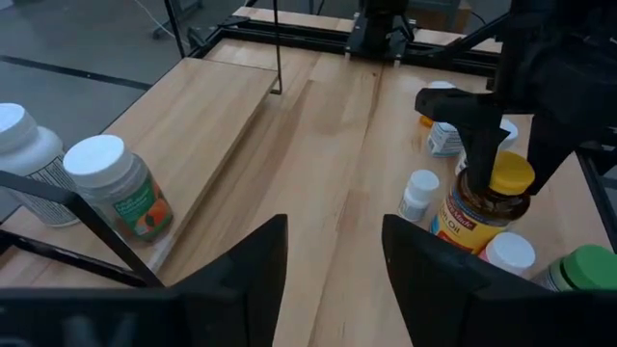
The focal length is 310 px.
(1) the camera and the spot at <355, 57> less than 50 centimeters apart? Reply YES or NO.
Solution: NO
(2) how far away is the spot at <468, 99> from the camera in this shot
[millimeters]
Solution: 265
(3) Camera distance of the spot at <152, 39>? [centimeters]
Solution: 280
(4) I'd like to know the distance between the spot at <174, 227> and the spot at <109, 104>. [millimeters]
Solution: 2281
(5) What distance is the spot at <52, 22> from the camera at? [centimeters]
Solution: 295
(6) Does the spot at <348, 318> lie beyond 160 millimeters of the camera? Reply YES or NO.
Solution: YES
